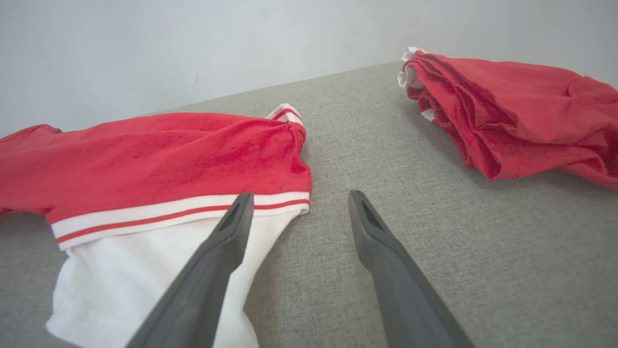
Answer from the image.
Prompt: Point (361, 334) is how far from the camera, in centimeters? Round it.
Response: Point (361, 334) sits about 11cm away.

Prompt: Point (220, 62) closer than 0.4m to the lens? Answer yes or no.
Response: No

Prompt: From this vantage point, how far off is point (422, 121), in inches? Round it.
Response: Looks like 9in.

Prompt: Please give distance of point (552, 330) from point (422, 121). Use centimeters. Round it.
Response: About 18cm apart.

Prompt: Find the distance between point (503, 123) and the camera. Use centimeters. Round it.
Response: The camera is 14cm from point (503, 123).

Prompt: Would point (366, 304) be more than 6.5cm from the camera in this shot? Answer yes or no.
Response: Yes

